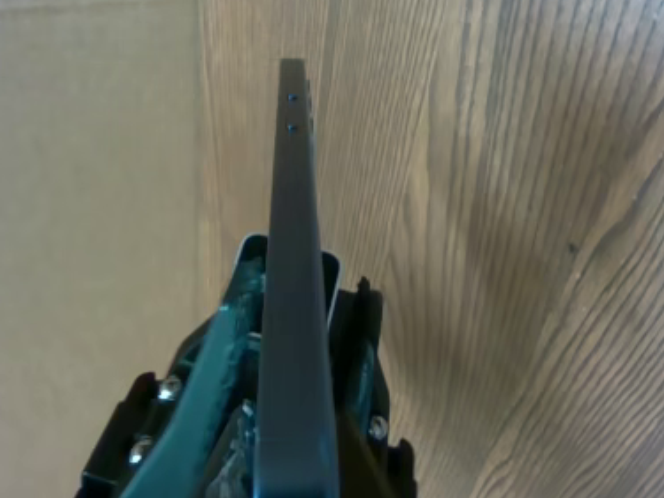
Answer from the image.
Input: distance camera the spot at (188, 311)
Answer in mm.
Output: 684
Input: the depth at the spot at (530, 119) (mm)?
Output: 310
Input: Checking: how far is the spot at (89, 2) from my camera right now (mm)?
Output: 429
